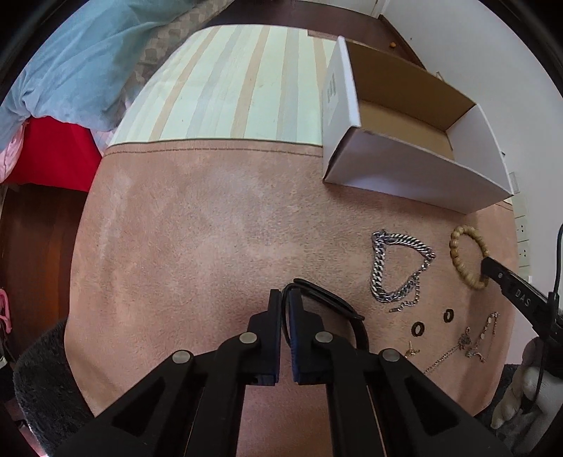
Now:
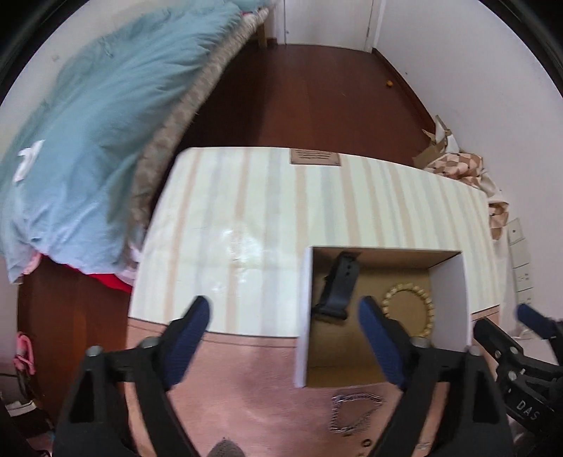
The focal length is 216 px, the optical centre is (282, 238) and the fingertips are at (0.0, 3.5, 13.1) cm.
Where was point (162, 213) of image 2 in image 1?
[172, 59]
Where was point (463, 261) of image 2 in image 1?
[480, 112]
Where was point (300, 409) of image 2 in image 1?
[328, 248]
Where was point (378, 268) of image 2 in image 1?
[399, 112]
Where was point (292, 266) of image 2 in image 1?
[313, 88]
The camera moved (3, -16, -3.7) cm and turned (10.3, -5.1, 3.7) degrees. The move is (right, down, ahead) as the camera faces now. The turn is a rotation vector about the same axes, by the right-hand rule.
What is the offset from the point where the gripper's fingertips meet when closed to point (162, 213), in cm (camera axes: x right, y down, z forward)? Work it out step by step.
In image 1: (172, 59)
Lens distortion: too large to triangulate
Depth by eye: about 27.8 cm
Right of the camera: about -17.6 cm
Down from the camera: about -3.6 cm
Offset = (right, down, depth) - fingertips = (-17.6, -3.6, 27.8) - (0.0, 3.5, 13.1) = (-17.6, -7.1, 14.7) cm
Is that point where the fingertips would close? no
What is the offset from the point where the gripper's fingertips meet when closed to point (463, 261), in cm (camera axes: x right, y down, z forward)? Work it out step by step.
In image 1: (480, 112)
Lens distortion: too large to triangulate
Depth by eye: about 17.2 cm
Right of the camera: about 19.4 cm
Down from the camera: about 2.5 cm
Offset = (right, down, depth) - fingertips = (19.4, 2.5, 17.2) - (0.0, 3.5, 13.1) = (19.4, -1.0, 4.1) cm
Is that point where the fingertips would close? no
